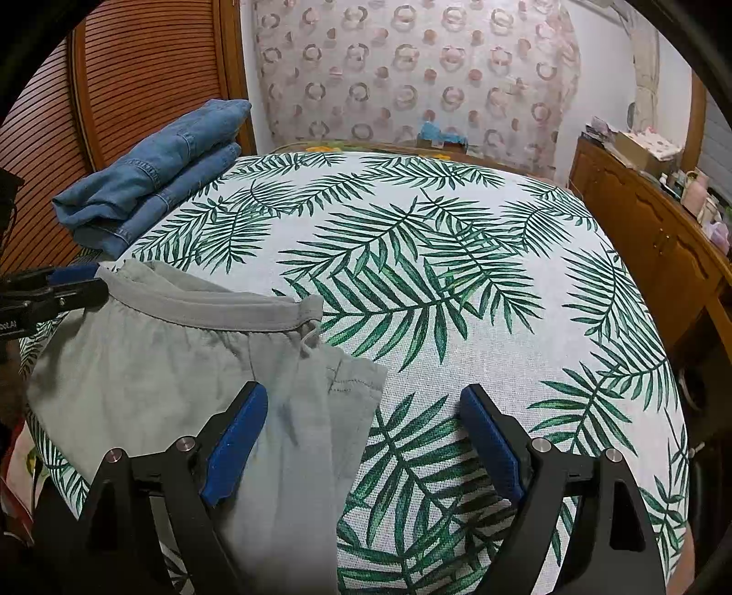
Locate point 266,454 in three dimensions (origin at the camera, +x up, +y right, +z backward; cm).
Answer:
(-5.6, -3.8, -9.8)

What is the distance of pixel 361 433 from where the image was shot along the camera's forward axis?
0.111 m

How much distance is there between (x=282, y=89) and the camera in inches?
61.65

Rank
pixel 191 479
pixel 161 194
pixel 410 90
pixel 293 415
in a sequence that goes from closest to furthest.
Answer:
pixel 191 479 < pixel 293 415 < pixel 161 194 < pixel 410 90

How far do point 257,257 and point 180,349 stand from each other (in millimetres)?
91

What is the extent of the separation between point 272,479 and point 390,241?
16.9 centimetres

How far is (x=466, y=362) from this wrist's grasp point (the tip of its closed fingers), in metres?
0.052

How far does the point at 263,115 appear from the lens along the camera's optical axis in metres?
1.743

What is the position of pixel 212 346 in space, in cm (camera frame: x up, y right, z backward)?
(-1.7, -7.8, -13.2)

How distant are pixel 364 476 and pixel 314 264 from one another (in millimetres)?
135

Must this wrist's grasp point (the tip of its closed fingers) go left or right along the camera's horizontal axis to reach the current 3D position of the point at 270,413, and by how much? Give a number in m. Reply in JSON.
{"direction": "left", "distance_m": 0.040}

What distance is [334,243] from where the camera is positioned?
0.202 metres

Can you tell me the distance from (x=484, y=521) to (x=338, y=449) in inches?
2.66

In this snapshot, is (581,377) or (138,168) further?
(138,168)

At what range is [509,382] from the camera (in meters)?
0.124

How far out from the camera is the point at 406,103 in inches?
59.61

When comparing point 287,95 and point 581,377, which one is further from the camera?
point 287,95

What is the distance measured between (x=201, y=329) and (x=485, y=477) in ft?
0.517

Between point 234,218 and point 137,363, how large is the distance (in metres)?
0.167

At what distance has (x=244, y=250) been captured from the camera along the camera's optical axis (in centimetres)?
20.1

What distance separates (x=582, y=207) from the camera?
0.266 metres

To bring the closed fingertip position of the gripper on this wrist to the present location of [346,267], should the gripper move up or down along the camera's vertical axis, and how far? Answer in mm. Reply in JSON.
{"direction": "up", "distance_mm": 67}

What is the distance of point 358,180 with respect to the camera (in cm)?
28.2

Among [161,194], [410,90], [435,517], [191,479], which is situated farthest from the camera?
[410,90]

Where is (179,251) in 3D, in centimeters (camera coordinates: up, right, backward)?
(5.5, -16.2, -20.9)

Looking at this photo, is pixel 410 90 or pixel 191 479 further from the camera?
pixel 410 90

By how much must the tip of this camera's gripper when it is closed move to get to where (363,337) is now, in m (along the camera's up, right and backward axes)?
(0.024, 0.000, -0.016)
